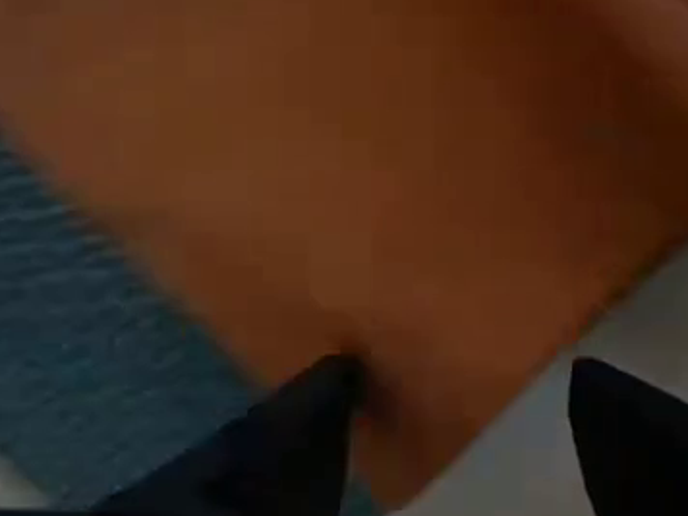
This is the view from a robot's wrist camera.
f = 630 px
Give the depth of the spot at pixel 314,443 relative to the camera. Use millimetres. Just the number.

76

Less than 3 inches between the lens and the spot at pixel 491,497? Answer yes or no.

No

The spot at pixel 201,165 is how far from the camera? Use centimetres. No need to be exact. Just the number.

14

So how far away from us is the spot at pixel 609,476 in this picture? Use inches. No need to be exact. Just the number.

3

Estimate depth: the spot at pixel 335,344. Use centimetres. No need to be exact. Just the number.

13

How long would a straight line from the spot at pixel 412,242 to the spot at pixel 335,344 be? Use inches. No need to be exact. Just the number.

1

